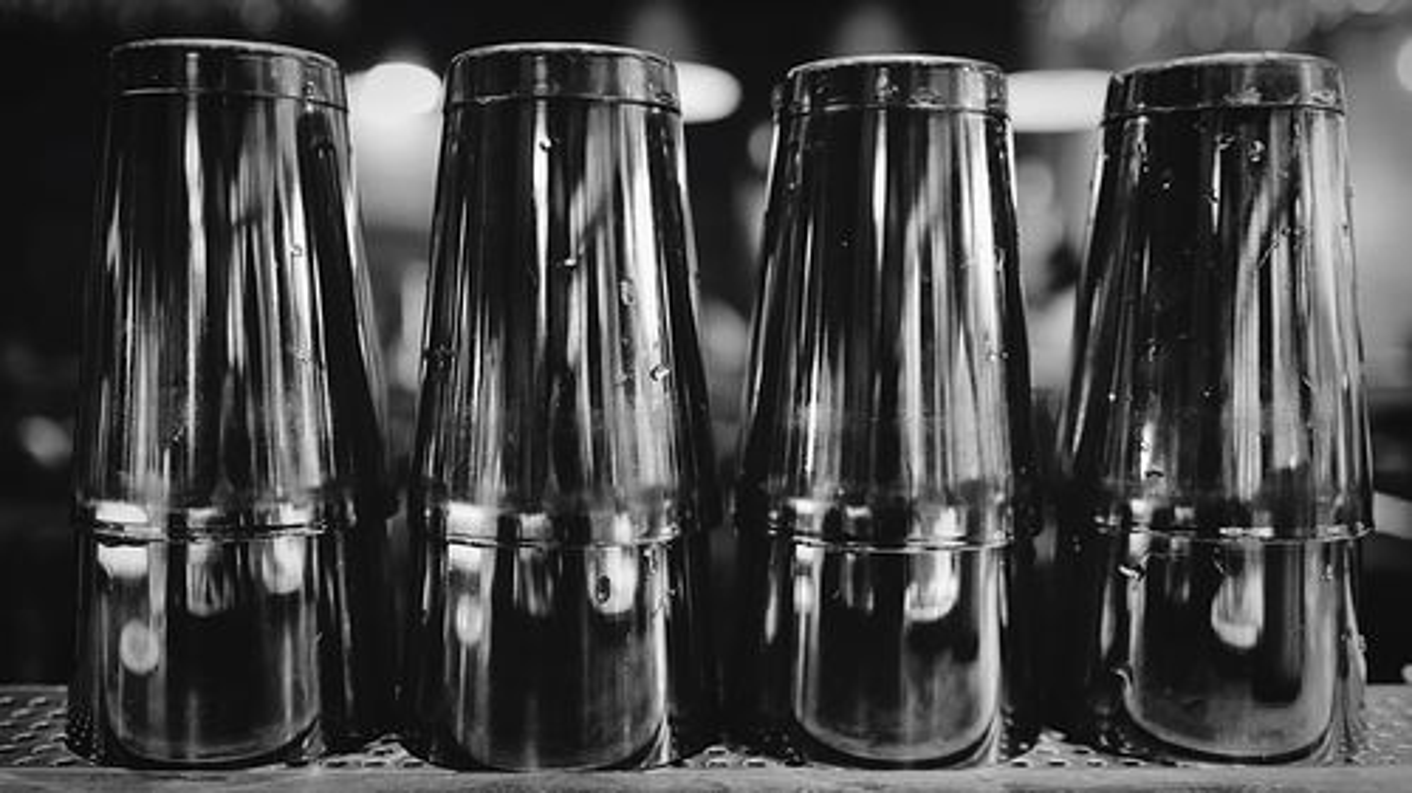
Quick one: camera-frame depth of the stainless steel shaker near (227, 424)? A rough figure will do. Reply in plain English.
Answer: Roughly 23 inches.
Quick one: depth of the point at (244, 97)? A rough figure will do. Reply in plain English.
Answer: Roughly 23 inches.
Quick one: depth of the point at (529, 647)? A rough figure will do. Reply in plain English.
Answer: Roughly 23 inches.
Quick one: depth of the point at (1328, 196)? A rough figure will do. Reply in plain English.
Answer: Roughly 24 inches.
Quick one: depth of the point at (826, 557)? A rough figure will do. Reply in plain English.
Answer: Roughly 23 inches.
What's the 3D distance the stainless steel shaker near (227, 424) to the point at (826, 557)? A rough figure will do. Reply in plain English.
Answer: That's roughly 7 inches.
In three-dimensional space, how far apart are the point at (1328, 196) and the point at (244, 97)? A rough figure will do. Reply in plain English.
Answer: Around 12 inches, point to point.
